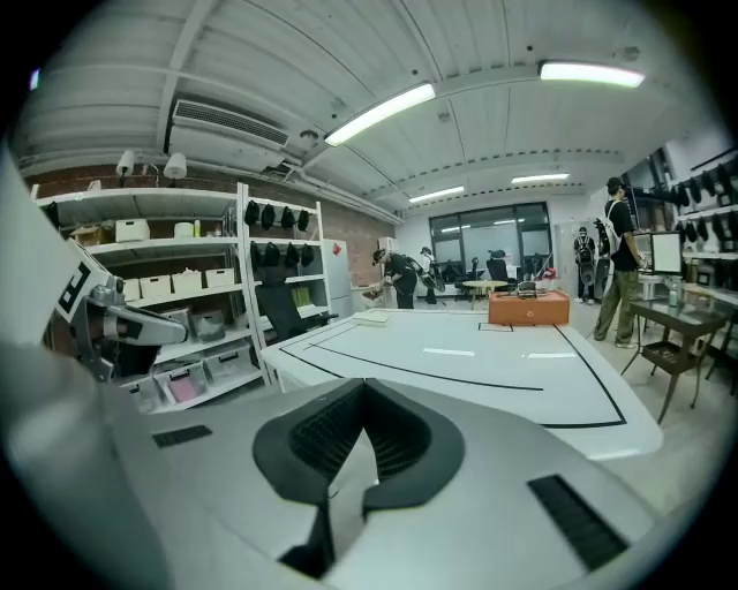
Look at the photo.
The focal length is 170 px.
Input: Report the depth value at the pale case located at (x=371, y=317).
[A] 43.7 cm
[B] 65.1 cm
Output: B
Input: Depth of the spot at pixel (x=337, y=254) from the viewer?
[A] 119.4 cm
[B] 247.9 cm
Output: B
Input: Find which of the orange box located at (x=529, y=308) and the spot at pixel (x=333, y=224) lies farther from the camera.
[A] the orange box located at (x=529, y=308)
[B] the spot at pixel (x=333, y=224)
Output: B
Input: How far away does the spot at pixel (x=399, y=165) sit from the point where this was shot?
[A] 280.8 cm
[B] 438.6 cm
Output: A
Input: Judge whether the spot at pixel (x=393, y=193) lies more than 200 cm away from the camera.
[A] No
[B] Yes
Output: B
